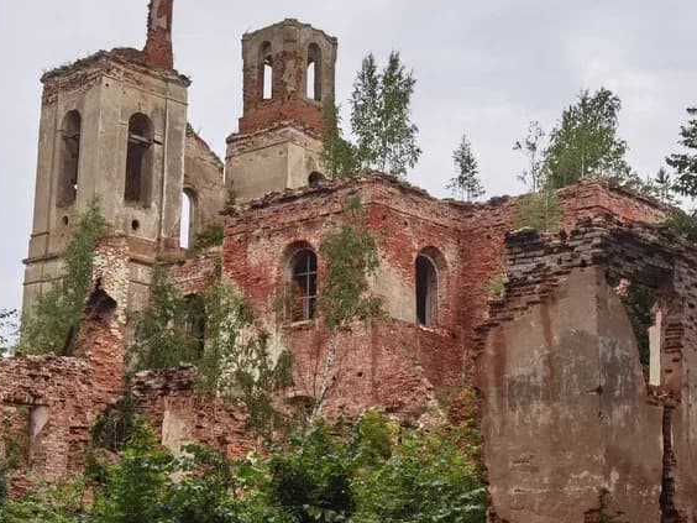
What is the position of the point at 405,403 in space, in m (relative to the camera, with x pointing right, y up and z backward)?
(0.92, -2.27, -21.69)

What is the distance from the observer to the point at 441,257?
84.7ft

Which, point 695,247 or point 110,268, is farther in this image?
point 110,268

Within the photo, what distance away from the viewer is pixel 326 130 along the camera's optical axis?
26.6 metres

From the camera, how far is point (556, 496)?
12.1 metres

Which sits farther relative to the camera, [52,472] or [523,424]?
[52,472]

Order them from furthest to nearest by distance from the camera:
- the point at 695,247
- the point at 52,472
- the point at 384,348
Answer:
the point at 384,348 > the point at 52,472 > the point at 695,247

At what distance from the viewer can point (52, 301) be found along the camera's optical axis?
87.5 feet

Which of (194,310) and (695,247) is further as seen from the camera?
(194,310)

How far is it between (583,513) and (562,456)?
0.55 meters

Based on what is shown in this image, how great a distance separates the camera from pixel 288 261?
83.7ft

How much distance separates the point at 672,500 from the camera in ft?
41.8

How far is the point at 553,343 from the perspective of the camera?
496 inches

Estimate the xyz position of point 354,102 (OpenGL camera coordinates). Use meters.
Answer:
(0.10, 2.96, -25.32)

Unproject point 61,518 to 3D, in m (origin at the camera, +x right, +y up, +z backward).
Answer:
(-2.58, -2.31, -12.23)

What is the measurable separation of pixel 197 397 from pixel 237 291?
6.05 meters

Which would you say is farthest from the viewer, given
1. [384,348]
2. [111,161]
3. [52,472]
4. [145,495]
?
[111,161]

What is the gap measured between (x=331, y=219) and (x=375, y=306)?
2211 mm

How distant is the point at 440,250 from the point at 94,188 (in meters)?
11.1

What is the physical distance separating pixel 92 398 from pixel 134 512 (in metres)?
8.76

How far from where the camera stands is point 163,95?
35.5 m

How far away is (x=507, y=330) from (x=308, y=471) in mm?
2475

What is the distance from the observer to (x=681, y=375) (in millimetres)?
13460
